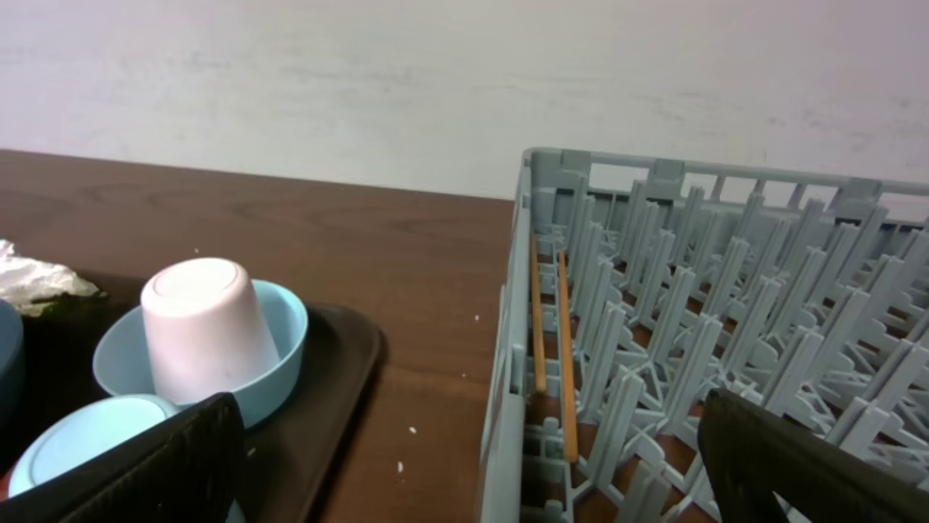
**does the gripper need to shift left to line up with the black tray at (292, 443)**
Yep.

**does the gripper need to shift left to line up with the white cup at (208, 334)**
Yep.

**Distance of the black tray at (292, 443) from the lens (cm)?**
Around 27.8 cm.

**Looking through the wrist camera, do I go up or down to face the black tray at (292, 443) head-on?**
Down.

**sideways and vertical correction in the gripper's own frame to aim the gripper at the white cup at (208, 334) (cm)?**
Left by 13.6 cm, down by 7.0 cm.

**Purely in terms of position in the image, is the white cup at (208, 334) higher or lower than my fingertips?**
Higher.

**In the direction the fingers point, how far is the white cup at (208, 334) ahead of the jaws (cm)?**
Around 13.9 cm.

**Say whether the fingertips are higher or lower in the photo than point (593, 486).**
Higher.

